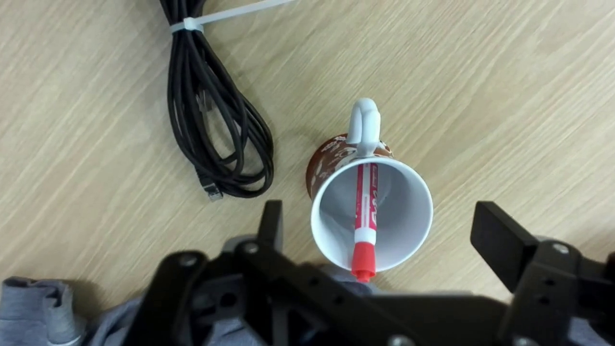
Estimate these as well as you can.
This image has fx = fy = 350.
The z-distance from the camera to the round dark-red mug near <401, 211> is 0.301 meters.
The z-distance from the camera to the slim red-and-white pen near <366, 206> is 0.277 meters.
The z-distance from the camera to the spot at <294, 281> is 0.091 meters.
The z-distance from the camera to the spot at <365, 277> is 0.254 meters.
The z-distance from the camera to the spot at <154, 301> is 0.090 meters.
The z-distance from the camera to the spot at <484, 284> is 0.397 meters.
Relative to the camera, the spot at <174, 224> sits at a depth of 0.352 meters.
